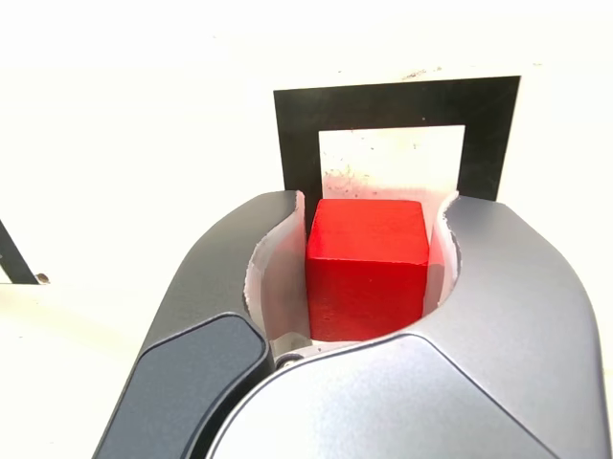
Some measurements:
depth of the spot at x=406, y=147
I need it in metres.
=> 0.163 metres from the camera.
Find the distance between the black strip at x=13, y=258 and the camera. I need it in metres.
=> I'd estimate 0.230 metres.
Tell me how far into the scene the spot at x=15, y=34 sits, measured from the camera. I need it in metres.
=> About 0.159 metres from the camera.
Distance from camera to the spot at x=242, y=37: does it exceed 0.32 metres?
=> no
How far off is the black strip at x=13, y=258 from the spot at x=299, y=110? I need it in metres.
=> Somewhere around 0.204 metres.
